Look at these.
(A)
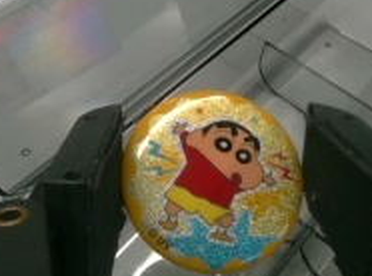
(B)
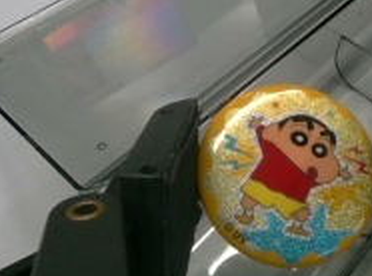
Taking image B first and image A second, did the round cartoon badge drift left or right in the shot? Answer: left
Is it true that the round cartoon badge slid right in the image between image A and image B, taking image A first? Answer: yes
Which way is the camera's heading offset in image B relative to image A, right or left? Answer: left
